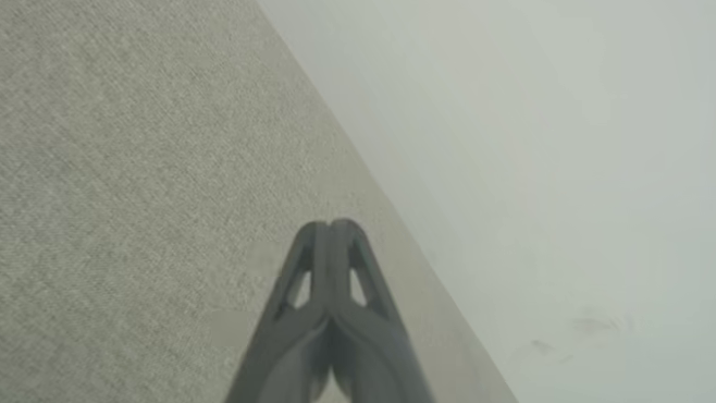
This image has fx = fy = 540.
I'd like to know the distance between point x=217, y=217 and point x=76, y=245. In m, please.
A straight line from point x=217, y=217 to point x=76, y=245 would be 0.075 m long.
Depth reading at point x=624, y=343? In m, please.
Point x=624, y=343 appears at a camera distance of 0.904 m.
In this picture, how far from the camera is point x=76, y=245? In m, please.
The estimated depth of point x=76, y=245 from the camera is 0.176 m.
How much distance separates the camera from point x=675, y=382? In m, please.
Point x=675, y=382 sits 0.953 m from the camera.
Pick the nearer of point x=641, y=362 and point x=217, y=217.
In this photo, of point x=641, y=362 and point x=217, y=217, the one closer to the camera is point x=217, y=217.
farther from camera: point x=118, y=327 than point x=242, y=41? Yes or no?
no
